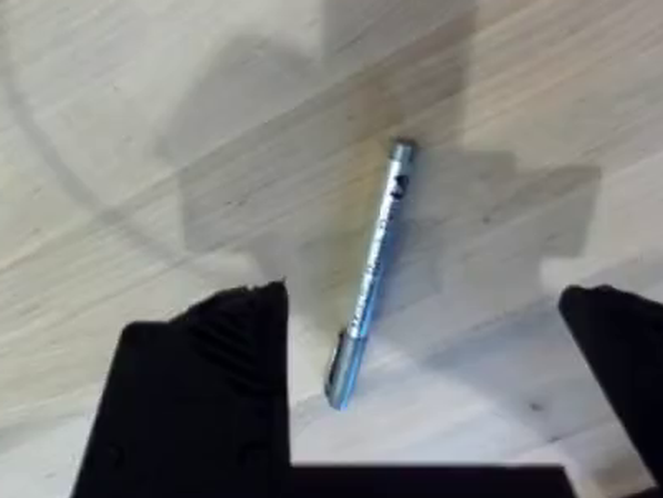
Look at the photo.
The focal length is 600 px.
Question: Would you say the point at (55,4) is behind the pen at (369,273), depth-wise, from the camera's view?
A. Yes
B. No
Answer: B.

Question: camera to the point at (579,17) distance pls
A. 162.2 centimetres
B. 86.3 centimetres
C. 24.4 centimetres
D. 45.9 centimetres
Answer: C.

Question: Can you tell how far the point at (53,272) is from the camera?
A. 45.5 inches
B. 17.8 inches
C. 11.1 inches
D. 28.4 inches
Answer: C.

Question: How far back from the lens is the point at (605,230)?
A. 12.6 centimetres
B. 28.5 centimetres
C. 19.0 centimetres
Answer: B.

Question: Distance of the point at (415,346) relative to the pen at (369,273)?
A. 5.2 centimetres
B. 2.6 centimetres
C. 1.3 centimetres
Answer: A.

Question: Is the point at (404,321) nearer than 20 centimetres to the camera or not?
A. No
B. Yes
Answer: A.

